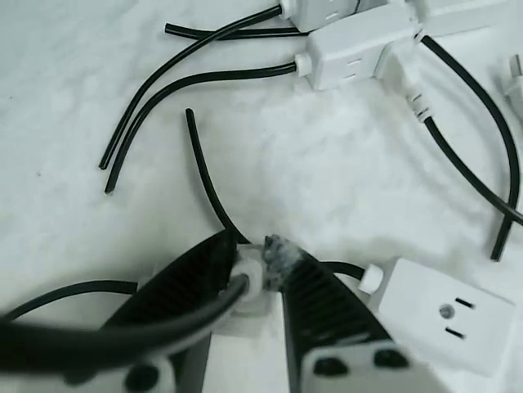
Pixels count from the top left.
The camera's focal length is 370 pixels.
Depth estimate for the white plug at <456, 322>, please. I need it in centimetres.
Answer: It's 13.6 cm away.
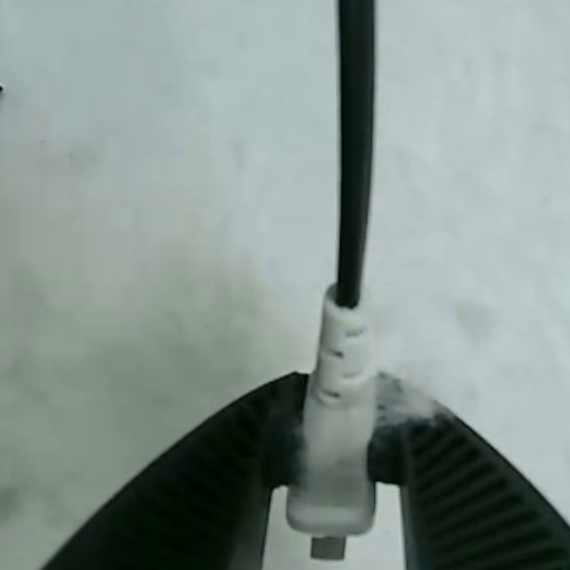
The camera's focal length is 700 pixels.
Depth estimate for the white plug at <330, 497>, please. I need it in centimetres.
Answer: It's 12.5 cm away.
